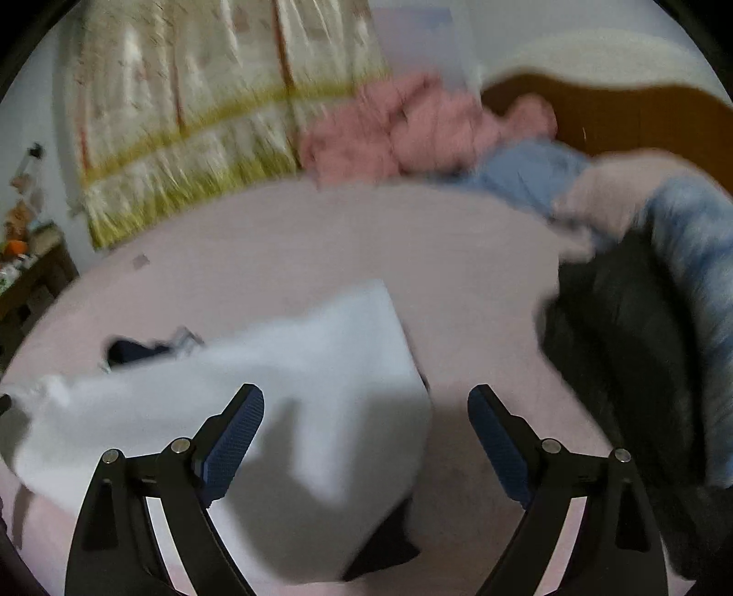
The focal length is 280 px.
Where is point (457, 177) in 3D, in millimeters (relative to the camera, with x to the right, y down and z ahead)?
(244, -349, 662)

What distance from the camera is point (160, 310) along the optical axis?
0.368 meters

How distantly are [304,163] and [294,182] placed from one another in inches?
4.08

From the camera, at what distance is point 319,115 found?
97.0 cm

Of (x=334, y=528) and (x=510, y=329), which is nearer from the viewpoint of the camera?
(x=334, y=528)

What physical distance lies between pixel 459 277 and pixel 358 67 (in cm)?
112.7

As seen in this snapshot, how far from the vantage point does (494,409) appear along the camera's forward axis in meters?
0.088

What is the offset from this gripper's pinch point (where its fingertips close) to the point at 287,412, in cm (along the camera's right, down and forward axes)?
(-5.3, 3.2, 4.3)

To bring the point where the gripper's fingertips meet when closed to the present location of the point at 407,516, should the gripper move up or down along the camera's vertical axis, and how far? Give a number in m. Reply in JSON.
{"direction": "down", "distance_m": 0.081}

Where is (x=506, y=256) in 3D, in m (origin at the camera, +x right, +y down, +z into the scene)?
(0.192, -0.072, 0.346)

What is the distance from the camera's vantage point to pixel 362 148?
2.582 feet

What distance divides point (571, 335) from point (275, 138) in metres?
1.156

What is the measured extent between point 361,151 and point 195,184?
0.785 m

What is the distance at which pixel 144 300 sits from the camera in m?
0.409

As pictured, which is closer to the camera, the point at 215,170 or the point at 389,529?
the point at 389,529

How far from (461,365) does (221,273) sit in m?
0.399

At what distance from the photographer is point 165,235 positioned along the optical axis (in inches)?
30.29

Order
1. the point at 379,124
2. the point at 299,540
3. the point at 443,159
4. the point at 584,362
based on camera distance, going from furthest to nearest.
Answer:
the point at 379,124 → the point at 443,159 → the point at 584,362 → the point at 299,540

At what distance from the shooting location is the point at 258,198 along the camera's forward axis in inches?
33.75

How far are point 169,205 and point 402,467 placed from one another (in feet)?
4.584

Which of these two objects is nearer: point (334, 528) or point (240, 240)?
point (334, 528)

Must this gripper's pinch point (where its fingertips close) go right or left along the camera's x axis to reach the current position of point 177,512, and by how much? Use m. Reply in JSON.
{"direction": "left", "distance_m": 0.045}

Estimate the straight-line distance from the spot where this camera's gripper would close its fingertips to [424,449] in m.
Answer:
0.072

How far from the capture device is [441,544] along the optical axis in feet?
0.356

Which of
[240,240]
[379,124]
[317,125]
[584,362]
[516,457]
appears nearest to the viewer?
[516,457]

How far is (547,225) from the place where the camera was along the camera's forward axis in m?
0.406

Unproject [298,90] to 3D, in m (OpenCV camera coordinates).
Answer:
(-0.277, -0.897, 0.877)
